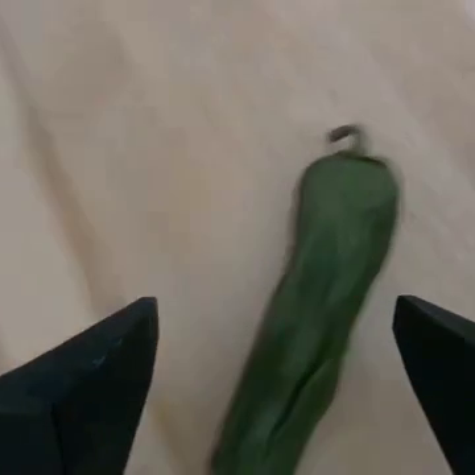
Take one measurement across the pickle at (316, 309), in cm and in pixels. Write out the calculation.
Actual size ≈ 2.6 cm
Opposite edges: (272, 295), (355, 322)
Size in the image = √((355 − 272)² + (322 − 295)²) = 87 px
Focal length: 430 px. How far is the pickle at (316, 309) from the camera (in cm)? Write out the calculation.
Distance from the camera = focal length × actual size / size in the image = 430 × 2.6 / 87 = 12.9 cm
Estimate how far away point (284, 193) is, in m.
0.169
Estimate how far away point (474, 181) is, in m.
0.163
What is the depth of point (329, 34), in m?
0.189
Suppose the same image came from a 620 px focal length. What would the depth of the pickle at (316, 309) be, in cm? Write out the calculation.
Distance from the camera = focal length × actual size / size in the image = 620 × 2.6 / 87 = 18.5 cm
